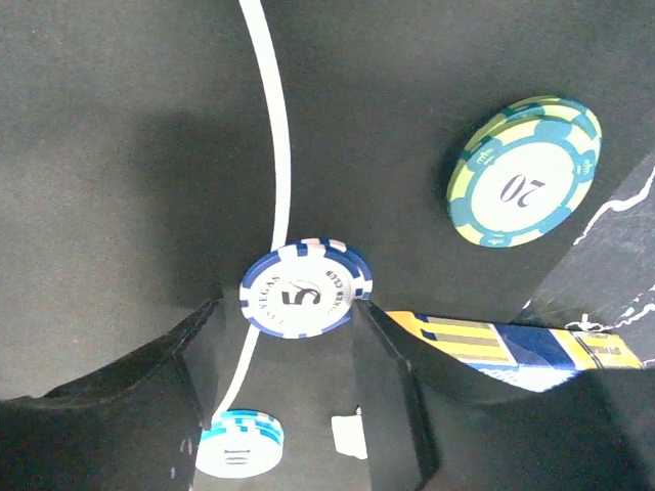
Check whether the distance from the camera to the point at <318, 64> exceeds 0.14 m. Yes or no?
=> no
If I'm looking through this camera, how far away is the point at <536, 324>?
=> Maybe 0.181 m.
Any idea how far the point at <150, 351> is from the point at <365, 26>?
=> Roughly 0.089 m in a straight line.
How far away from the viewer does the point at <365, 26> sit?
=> Somewhere near 0.103 m.
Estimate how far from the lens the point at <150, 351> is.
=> The point at <150, 351> sits about 0.097 m away.
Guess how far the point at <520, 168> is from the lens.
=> 0.122 m, roughly.
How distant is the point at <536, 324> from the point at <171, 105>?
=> Straight line: 0.156 m.
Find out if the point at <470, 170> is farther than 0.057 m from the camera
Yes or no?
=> yes
